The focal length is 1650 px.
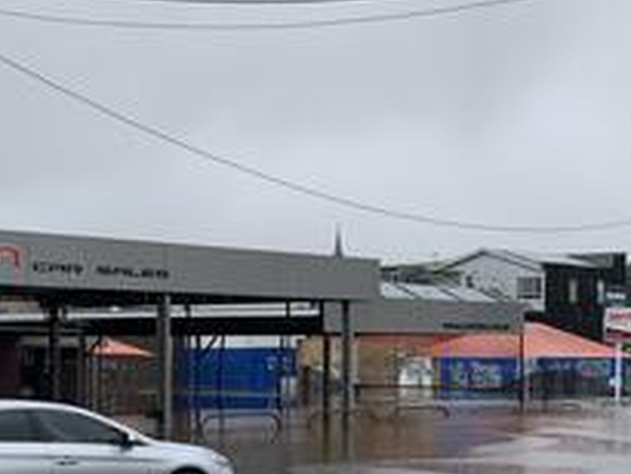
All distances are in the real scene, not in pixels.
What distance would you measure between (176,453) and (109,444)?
77 centimetres

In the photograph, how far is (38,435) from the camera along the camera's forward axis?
16029mm

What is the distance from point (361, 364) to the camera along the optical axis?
233ft

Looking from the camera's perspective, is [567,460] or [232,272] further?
[232,272]

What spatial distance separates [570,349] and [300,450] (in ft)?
103

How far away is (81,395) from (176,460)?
30575 millimetres

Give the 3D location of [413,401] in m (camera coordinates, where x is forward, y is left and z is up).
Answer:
(55.91, -3.35, -5.57)

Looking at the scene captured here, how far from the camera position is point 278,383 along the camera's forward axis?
4846 cm

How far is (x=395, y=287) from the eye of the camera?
2262 inches

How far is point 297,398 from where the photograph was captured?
53.5 meters

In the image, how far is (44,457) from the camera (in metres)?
15.8

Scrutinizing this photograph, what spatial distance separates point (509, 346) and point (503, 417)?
12004mm

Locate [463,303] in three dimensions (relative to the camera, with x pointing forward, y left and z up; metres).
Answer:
(51.83, -4.67, -2.08)

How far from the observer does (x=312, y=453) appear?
95.4 feet

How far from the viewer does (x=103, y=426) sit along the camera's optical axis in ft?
54.1

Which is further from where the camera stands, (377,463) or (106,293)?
(106,293)

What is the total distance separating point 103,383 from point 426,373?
22045mm

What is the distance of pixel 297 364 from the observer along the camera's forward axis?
55107 mm

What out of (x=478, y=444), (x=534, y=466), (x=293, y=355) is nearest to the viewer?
(x=534, y=466)

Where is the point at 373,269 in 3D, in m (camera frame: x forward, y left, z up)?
(40.33, -1.44, -0.79)

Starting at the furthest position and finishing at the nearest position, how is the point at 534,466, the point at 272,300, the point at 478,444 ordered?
the point at 272,300
the point at 478,444
the point at 534,466

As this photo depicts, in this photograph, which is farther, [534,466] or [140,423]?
[140,423]

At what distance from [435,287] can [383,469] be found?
38534mm
